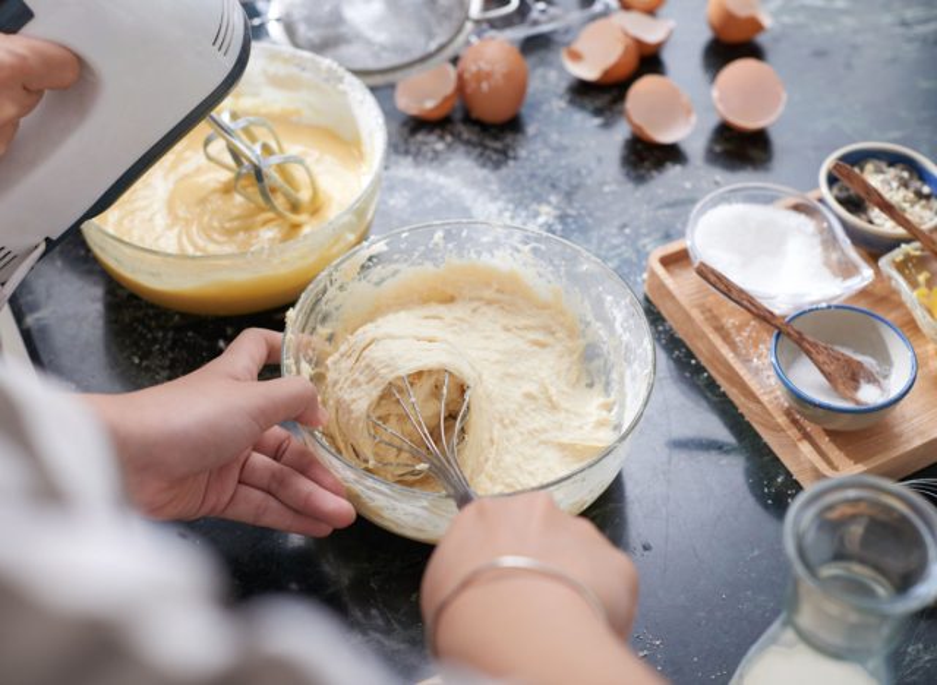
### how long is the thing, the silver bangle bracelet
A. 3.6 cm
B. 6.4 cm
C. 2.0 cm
B. 6.4 cm

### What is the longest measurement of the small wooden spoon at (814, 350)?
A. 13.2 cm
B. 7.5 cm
A. 13.2 cm

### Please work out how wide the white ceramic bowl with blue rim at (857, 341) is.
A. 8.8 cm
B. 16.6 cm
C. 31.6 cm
A. 8.8 cm

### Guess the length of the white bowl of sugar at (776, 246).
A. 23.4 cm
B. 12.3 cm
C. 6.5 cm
B. 12.3 cm

